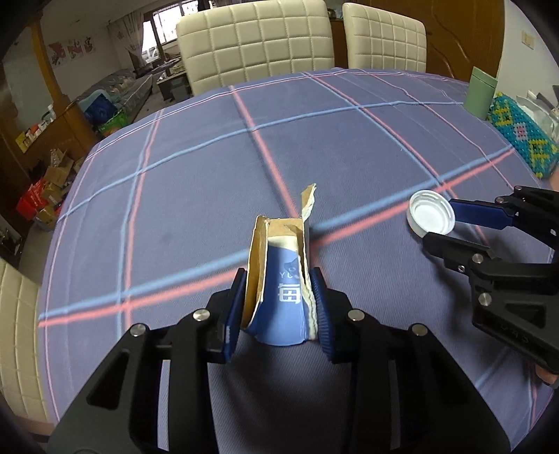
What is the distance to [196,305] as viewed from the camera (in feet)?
0.428

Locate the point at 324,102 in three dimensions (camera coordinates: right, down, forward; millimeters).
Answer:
(68, -180, 278)

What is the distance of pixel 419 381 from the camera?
4.1 centimetres

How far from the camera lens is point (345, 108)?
26.3cm

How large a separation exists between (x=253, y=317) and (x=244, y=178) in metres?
0.134

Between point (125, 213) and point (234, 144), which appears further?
point (234, 144)

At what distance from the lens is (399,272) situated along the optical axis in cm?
13.0

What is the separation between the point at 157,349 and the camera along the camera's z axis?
2.37 inches

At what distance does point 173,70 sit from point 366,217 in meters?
3.457

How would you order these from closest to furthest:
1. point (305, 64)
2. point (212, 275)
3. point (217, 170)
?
point (212, 275) → point (217, 170) → point (305, 64)

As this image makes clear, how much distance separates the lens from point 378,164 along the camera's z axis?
191mm

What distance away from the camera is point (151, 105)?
2687 millimetres

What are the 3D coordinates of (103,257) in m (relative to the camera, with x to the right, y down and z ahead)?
(-0.173, 0.033, 0.159)

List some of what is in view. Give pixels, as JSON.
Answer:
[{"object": "beaded box", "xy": [522, 138]}, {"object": "floor", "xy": [30, 254]}]

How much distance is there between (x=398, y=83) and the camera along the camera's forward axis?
0.342m

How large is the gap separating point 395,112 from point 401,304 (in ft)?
0.907

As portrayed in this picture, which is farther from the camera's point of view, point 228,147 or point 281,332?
point 228,147

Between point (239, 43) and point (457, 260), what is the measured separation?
57.6 cm
